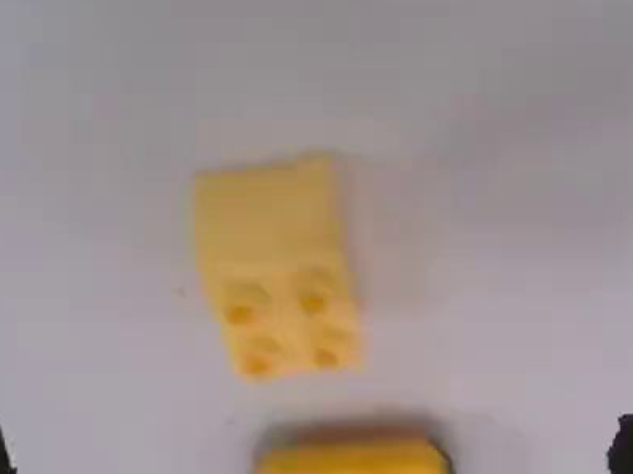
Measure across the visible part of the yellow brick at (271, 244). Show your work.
Actual size ≈ 5.2 cm
Edges: (259, 164), (292, 374)
Size in pixels = √((292 − 259)² + (374 − 164)²) = 213 px
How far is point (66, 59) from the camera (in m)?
0.134
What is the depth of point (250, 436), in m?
0.195
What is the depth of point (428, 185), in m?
0.149
